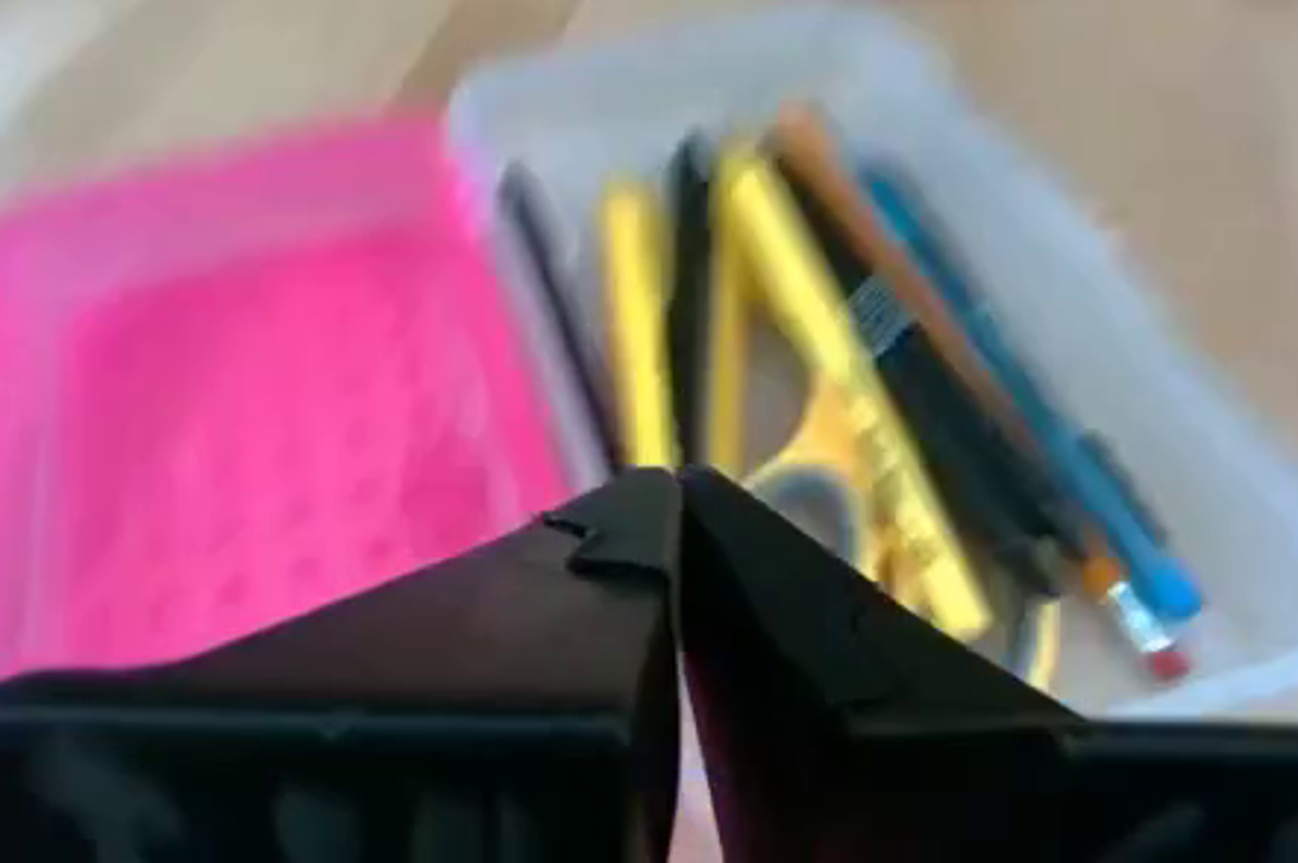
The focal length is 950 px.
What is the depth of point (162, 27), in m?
0.382
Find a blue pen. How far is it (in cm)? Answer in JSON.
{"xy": [1088, 479], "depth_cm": 20.9}
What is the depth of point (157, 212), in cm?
27.5
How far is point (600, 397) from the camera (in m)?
0.236
